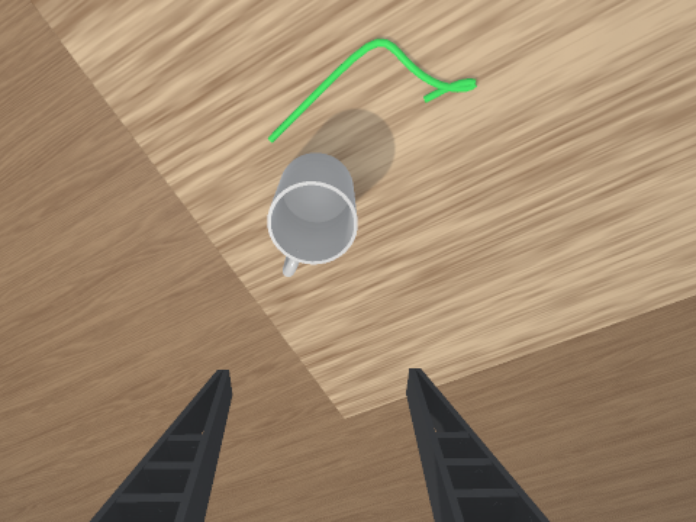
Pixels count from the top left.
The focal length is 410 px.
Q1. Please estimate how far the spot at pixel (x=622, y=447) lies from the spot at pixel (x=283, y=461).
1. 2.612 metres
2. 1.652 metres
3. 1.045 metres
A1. 2. 1.652 metres

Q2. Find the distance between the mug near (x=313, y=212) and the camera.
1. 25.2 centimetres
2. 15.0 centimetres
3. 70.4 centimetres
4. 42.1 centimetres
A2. 4. 42.1 centimetres

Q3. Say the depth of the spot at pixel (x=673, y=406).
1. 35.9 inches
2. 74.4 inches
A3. 2. 74.4 inches

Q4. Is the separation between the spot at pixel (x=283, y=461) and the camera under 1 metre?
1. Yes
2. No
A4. 2. No

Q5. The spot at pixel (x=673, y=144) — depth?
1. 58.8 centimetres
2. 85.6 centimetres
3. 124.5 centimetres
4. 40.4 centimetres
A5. 4. 40.4 centimetres

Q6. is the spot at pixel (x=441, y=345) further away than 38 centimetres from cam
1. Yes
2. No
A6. 1. Yes

